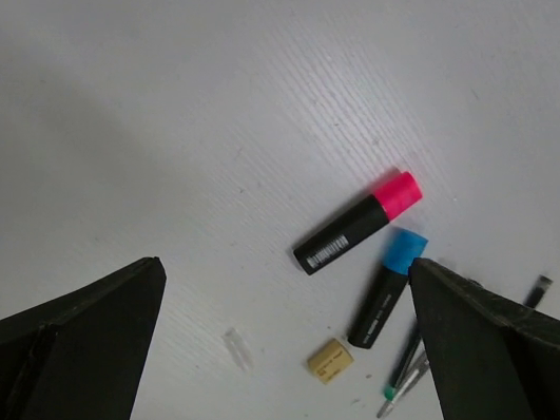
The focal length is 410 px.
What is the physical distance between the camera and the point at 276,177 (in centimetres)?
28.6

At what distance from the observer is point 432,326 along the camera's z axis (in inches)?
4.89

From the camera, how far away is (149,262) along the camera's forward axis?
0.141 meters

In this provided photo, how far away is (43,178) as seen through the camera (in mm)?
250

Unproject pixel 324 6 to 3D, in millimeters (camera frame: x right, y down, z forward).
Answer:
(28, -128, 262)

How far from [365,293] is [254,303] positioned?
92 mm

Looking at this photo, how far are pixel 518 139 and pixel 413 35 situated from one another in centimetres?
13.1

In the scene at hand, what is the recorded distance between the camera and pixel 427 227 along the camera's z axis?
0.330 meters

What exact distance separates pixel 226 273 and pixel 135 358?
0.556 ft

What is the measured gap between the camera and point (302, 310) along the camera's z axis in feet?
1.056

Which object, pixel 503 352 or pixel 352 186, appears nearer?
pixel 503 352

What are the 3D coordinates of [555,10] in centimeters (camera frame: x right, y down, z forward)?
(21.0, -15.3, 30.5)

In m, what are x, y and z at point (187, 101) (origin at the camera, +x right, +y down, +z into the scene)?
(-0.057, -0.066, 0.258)

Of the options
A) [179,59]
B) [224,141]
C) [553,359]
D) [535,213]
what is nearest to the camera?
[553,359]

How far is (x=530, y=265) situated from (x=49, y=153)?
40.2cm

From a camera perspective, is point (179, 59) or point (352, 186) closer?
point (179, 59)

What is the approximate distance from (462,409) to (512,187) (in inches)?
11.56

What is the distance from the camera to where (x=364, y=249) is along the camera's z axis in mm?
321

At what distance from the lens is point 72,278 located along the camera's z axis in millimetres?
270

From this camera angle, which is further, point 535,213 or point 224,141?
point 535,213

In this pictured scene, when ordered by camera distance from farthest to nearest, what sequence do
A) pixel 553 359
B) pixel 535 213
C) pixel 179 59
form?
pixel 535 213 > pixel 179 59 > pixel 553 359

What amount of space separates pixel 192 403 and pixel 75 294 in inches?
9.82

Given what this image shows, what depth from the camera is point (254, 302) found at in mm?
309
